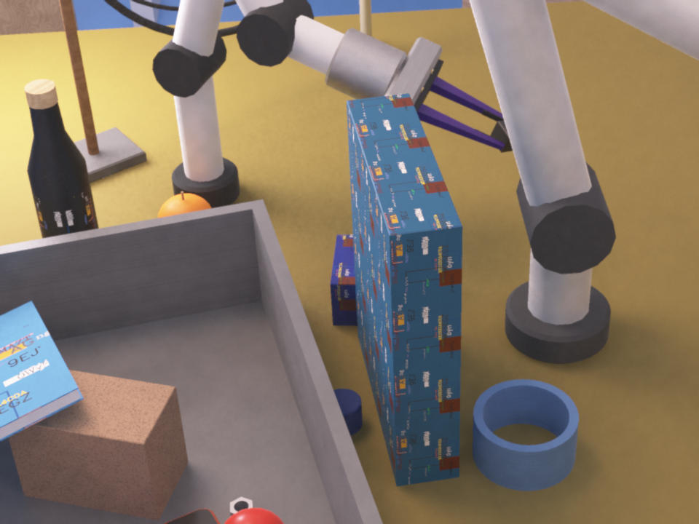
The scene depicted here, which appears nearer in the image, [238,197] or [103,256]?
[103,256]

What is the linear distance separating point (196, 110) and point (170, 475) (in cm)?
46.3

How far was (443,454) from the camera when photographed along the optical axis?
1.128 m

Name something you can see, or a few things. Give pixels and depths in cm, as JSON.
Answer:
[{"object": "bottle", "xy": [57, 168], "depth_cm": 130.5}]

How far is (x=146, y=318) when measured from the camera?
1.332 meters

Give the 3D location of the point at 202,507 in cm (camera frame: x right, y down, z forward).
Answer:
(-12.9, 21.4, 112.9)

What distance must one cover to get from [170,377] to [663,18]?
578mm

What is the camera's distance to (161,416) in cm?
109.3

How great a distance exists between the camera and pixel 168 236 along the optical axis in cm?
128.1

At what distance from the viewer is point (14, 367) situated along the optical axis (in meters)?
1.132

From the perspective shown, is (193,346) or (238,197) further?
(238,197)

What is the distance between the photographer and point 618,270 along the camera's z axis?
1.378m

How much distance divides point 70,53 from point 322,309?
17.33 inches

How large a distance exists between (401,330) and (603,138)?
0.650 metres

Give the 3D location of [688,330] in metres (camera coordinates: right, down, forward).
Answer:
(0.339, 0.068, 1.296)

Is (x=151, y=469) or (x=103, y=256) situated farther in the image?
(x=103, y=256)

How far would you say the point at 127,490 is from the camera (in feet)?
3.625

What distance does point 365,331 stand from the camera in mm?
1228
